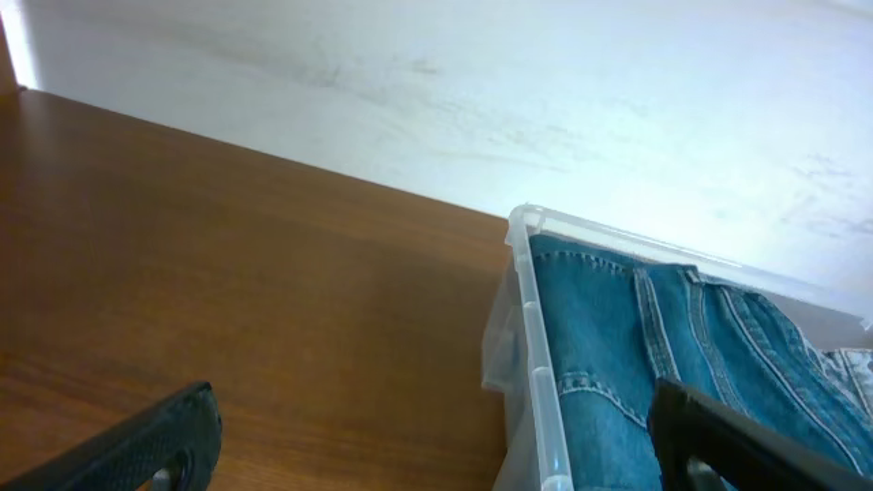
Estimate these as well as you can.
What's the distance between the gripper's fingertips and the container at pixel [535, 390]? Tell me briefly.
About 13.3cm.
Is the teal garment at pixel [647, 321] positioned to the left or right of the gripper in this frame? Tell me briefly.
Right for the teal garment.
How far forward is the teal garment, measured from the fingertips along where the gripper points? Answer in a sentence.
I'd say 17.2cm.
